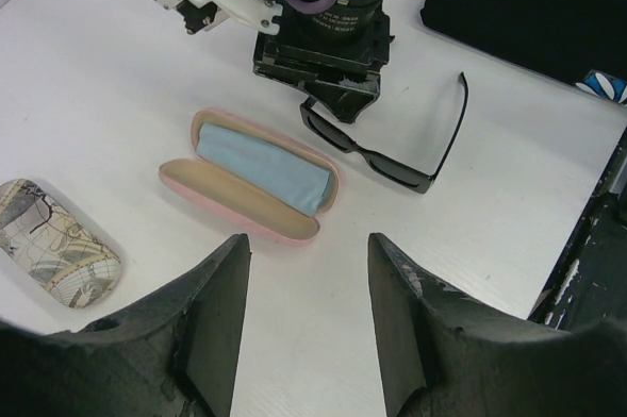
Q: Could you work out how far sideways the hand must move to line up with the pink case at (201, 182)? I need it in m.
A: 0.105 meters left
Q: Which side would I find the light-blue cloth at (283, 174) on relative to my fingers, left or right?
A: left
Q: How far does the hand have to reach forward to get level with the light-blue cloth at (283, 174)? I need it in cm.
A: approx. 17.9 centimeters
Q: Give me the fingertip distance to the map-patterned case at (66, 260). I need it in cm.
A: approx. 30.9 centimeters
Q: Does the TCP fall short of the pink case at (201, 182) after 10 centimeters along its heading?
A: yep
